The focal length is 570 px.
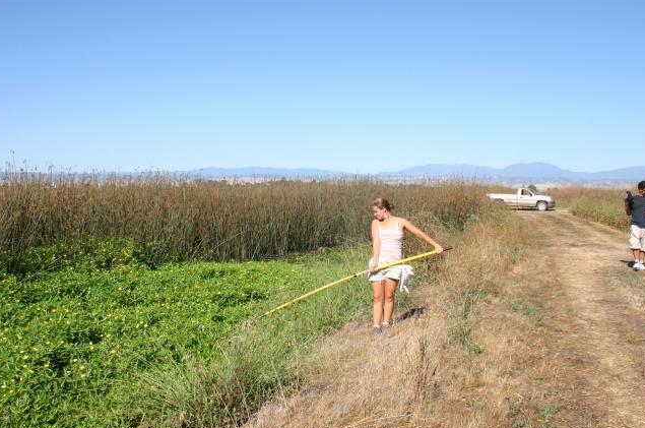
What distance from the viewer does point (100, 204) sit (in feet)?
38.9

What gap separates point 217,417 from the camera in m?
4.76

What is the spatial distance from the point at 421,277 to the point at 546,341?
3599 mm

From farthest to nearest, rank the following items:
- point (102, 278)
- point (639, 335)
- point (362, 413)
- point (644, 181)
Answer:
point (644, 181) > point (102, 278) > point (639, 335) > point (362, 413)

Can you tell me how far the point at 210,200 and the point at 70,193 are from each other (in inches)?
123

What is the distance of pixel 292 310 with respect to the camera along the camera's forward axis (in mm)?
7777

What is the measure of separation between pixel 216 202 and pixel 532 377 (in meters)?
9.34

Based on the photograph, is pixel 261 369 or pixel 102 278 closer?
pixel 261 369

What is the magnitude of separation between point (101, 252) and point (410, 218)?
674cm

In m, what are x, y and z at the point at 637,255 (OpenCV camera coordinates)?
(6.32, 0.84, 11.39)

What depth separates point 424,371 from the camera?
5.27 m

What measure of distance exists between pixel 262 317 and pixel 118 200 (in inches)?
247

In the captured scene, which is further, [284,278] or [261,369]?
[284,278]

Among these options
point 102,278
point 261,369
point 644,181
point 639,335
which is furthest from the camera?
point 644,181

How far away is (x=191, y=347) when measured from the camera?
20.1ft

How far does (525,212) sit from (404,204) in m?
15.7

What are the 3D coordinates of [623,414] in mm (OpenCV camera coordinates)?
(2623, 1745, 4988)

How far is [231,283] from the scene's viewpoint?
926cm

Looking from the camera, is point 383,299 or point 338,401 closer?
point 338,401

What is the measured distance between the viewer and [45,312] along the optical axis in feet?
22.7

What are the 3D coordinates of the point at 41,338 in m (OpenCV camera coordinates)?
(-2.85, 1.26, 5.90)

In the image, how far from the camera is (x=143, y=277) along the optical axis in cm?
942

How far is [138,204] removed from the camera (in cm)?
1237
